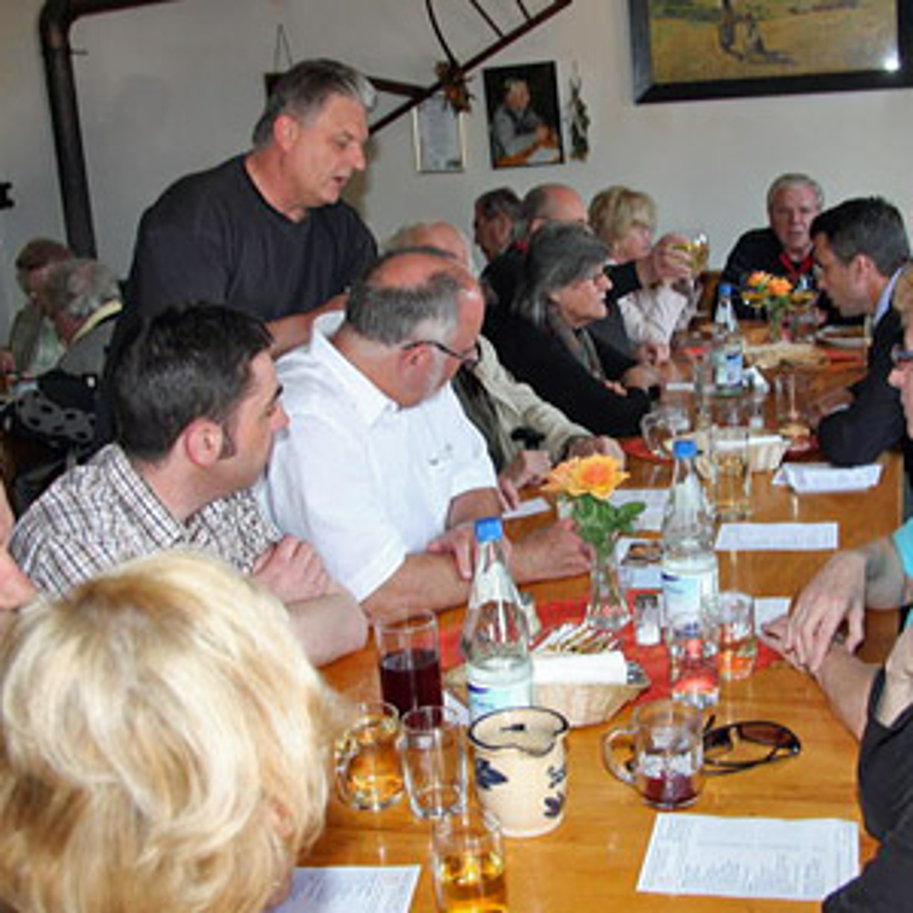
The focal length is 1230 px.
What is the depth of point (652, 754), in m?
1.521
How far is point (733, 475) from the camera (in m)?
2.811
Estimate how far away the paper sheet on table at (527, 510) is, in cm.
295.9
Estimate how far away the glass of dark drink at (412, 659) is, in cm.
176.6
